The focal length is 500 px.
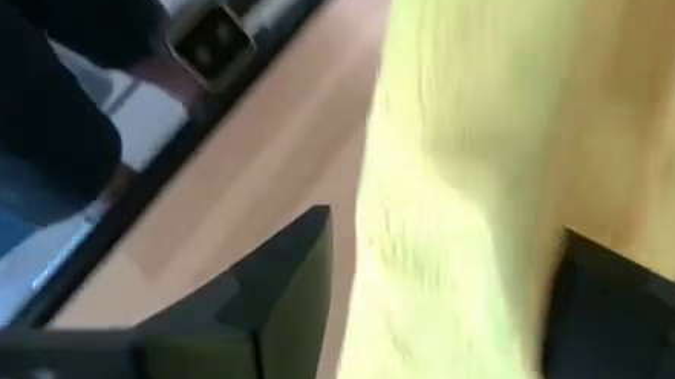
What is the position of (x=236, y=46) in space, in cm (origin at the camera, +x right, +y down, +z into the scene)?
(-6.2, -8.9, 30.4)

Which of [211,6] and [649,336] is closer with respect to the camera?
[649,336]

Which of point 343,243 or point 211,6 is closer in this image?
point 343,243

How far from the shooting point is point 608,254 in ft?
0.265

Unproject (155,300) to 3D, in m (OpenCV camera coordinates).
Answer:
(-0.096, 0.058, 0.270)

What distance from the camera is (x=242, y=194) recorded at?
0.911 ft

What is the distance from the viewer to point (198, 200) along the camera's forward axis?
29.1 cm

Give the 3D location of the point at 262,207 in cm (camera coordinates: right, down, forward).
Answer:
(-3.9, 0.9, 26.7)

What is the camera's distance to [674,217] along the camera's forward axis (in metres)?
0.175

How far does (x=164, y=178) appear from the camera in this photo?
0.312 metres

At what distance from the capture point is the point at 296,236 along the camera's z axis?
0.304 ft

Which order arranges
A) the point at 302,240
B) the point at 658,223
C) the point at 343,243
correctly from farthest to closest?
the point at 343,243
the point at 658,223
the point at 302,240

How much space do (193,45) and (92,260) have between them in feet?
0.468

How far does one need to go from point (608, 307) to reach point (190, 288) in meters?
0.228

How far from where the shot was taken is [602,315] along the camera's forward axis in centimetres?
7.1

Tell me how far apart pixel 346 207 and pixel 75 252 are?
183 mm

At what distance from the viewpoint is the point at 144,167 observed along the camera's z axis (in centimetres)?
32.3

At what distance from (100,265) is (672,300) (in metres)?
0.302

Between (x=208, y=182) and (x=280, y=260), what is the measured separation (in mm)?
222

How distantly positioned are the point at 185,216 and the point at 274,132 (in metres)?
0.070

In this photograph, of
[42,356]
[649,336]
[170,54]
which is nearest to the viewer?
[42,356]

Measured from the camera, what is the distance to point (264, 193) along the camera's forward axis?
271mm
